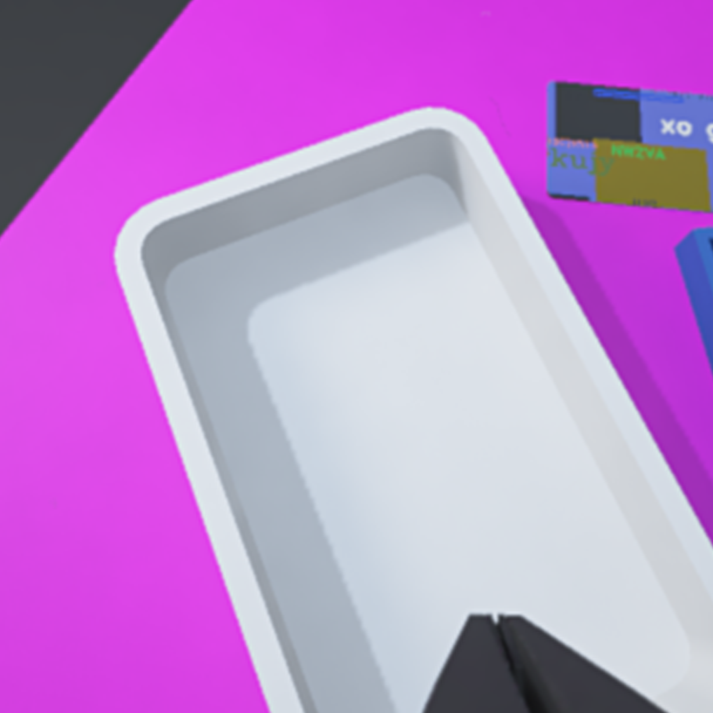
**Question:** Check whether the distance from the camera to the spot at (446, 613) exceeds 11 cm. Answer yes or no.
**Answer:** yes

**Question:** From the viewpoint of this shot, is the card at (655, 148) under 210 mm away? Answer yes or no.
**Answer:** no

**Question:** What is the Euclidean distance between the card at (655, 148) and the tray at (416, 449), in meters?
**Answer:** 0.152

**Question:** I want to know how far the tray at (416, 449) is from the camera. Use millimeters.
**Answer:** 236

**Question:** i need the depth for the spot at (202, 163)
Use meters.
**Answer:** 0.269

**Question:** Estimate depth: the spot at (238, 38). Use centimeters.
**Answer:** 28.5

